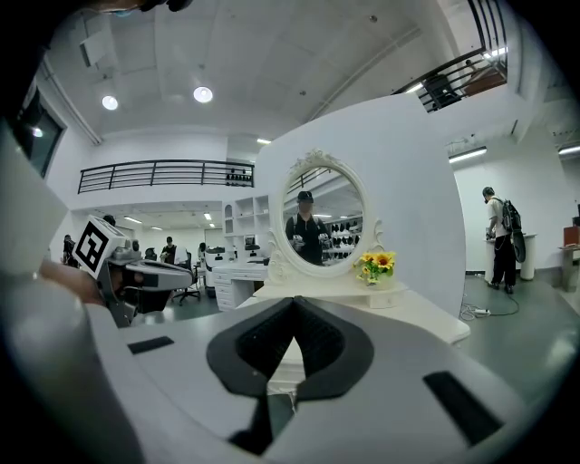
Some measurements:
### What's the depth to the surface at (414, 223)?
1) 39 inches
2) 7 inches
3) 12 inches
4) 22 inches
4

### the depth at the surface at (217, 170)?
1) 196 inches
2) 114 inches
2

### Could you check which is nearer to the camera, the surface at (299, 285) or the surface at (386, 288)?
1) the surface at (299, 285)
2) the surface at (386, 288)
2

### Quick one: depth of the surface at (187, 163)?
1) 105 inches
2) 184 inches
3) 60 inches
1

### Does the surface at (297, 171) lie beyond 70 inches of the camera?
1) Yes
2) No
2

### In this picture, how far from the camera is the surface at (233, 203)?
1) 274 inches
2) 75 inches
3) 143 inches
2

